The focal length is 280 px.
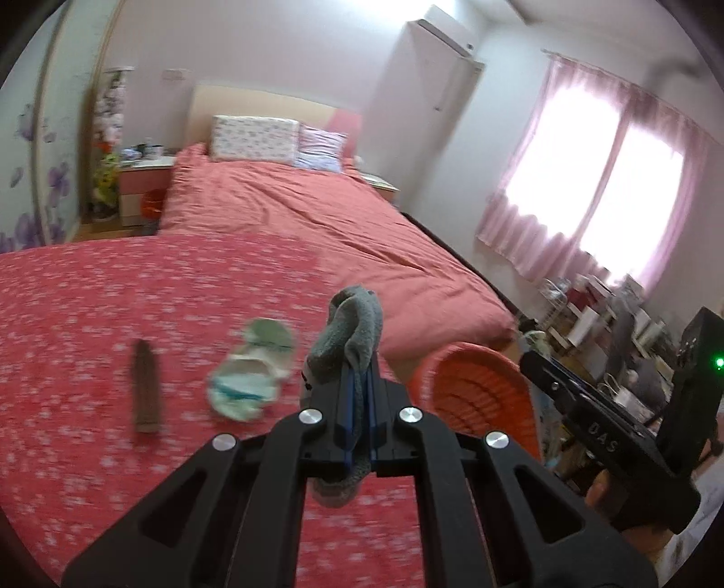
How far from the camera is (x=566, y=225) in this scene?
6.044 feet

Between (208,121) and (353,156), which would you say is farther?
(353,156)

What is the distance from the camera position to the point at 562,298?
1.663 metres

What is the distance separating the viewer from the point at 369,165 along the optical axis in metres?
2.645

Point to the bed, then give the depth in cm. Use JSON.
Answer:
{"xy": [136, 317], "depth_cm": 25.9}

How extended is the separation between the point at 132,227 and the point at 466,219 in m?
3.063

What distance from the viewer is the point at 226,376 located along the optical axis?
0.832 ft

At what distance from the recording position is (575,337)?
1.496m

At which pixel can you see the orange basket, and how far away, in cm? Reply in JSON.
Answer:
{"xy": [479, 398], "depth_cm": 49.9}

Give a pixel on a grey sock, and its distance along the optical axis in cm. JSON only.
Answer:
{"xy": [351, 330], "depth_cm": 12.2}

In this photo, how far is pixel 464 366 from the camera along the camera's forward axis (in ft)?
1.553

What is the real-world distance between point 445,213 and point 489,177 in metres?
0.671

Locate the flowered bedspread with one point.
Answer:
(90, 317)

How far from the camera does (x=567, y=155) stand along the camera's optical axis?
171.4 centimetres

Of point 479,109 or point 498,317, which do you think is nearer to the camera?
point 498,317

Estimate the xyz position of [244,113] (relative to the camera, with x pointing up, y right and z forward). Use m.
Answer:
(1.375, -0.880, 1.624)

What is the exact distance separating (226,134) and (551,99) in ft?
9.377

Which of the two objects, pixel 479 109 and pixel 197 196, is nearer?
pixel 197 196

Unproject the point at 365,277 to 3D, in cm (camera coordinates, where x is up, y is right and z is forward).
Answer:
(6.9, 1.7, 102.0)

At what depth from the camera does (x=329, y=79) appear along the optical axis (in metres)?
1.828

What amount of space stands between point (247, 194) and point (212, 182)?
23.4cm
